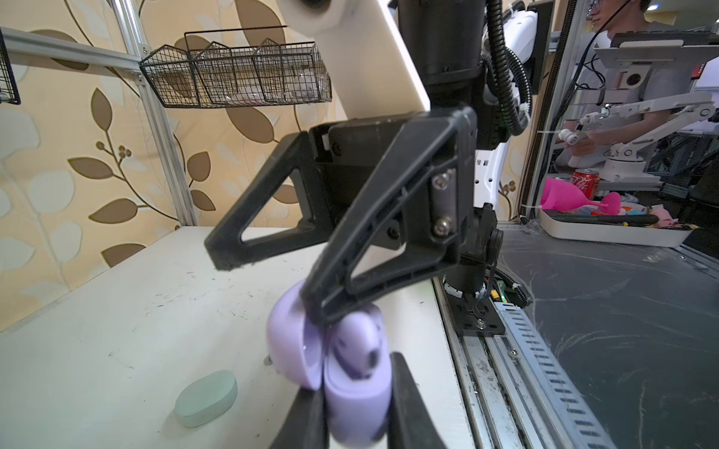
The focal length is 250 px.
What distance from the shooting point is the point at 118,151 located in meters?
0.608

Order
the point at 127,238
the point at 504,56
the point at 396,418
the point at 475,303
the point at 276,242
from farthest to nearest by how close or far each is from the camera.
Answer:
the point at 127,238 → the point at 475,303 → the point at 504,56 → the point at 276,242 → the point at 396,418

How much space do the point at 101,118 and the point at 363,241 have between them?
804 millimetres

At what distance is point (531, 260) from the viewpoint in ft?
1.737

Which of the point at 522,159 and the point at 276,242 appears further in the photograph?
the point at 522,159

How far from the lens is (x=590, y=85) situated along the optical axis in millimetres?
598

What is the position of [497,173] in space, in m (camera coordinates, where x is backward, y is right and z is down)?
(-0.370, 0.204, -0.071)

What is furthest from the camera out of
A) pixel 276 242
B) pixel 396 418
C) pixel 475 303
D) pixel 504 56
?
pixel 475 303

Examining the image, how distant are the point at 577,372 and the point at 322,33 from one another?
16.83 inches

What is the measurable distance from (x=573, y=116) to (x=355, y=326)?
76.7 cm

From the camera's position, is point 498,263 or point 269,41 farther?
point 269,41

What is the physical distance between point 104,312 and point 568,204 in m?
1.055

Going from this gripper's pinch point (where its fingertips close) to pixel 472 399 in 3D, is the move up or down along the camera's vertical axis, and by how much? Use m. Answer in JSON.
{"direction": "down", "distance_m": 0.137}

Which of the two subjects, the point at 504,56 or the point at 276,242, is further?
the point at 504,56

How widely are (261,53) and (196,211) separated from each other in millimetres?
501

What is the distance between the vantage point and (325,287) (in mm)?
73

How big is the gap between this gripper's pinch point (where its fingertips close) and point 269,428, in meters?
0.248

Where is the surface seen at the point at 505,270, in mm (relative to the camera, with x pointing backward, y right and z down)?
(-500, 293, 87)

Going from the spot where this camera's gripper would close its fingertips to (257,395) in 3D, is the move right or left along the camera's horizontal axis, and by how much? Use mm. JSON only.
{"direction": "left", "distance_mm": 120}

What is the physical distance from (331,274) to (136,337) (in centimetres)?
47.8

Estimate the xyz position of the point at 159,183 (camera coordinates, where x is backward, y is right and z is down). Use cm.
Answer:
(-71.9, -57.3, -10.9)

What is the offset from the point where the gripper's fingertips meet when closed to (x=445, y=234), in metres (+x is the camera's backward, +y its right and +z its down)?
(-0.013, 0.038, -0.047)

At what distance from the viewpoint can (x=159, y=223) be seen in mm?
718

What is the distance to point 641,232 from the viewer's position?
21.99 inches

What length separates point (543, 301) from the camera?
420 mm

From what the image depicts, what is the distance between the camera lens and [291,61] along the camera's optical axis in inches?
22.69

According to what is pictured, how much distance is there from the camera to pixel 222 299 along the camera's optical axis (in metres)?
0.452
